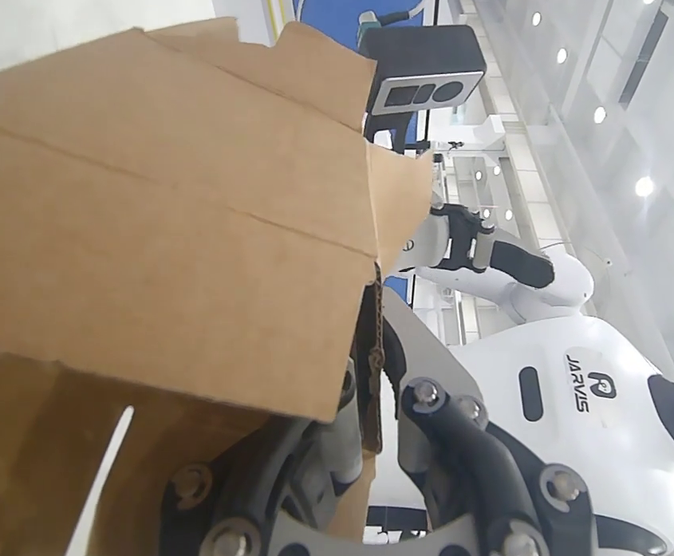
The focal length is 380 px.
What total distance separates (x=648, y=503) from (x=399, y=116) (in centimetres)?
46.2

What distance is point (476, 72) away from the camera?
0.657 ft

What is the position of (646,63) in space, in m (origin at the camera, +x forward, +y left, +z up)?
(4.191, -3.750, 2.640)

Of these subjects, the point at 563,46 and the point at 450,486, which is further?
the point at 563,46

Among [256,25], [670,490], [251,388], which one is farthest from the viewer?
[256,25]

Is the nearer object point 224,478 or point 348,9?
point 224,478

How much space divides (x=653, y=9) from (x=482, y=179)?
2978mm

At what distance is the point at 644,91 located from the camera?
13.574 feet

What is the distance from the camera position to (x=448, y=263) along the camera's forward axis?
0.257m

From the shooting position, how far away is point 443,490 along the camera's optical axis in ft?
0.248

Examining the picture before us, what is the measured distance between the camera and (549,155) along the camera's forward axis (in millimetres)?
5442

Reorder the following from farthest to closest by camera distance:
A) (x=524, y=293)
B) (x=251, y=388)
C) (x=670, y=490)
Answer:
(x=524, y=293) → (x=670, y=490) → (x=251, y=388)

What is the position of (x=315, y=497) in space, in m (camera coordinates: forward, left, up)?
(0.084, 0.005, -0.049)

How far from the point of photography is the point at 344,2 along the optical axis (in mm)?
2687

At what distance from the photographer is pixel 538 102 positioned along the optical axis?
572.6cm

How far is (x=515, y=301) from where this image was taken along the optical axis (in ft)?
1.974

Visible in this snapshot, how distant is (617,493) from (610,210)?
5416 millimetres

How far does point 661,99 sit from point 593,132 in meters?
0.968

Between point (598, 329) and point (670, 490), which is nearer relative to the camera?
point (670, 490)

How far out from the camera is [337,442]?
8.7 centimetres

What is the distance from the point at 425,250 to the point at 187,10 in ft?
1.600

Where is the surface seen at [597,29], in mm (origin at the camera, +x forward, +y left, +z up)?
(4556, -3346, 3246)

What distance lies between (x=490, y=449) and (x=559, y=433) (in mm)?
402
